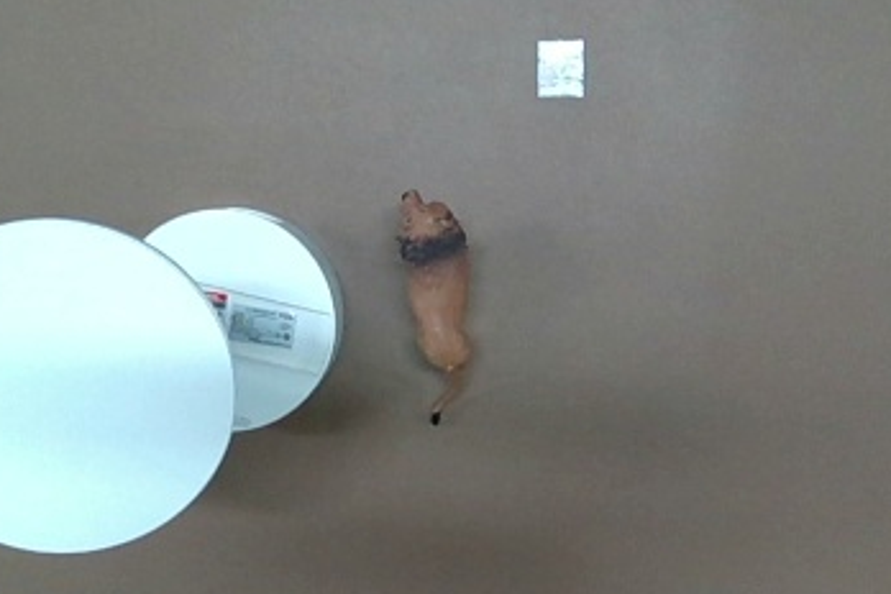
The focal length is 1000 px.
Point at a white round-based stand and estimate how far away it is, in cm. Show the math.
Pixel: (262, 272)
Endpoints: (219, 212), (306, 397)
Apparent size = √((306 − 219)² + (397 − 212)²) = 204 px
Actual size ≈ 10.6 cm
Depth = focal length × actual size / apparent size = 1000 × 10.6 / 204 = 52.0 cm
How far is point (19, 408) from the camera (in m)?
0.334
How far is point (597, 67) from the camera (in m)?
0.529
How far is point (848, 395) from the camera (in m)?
0.558
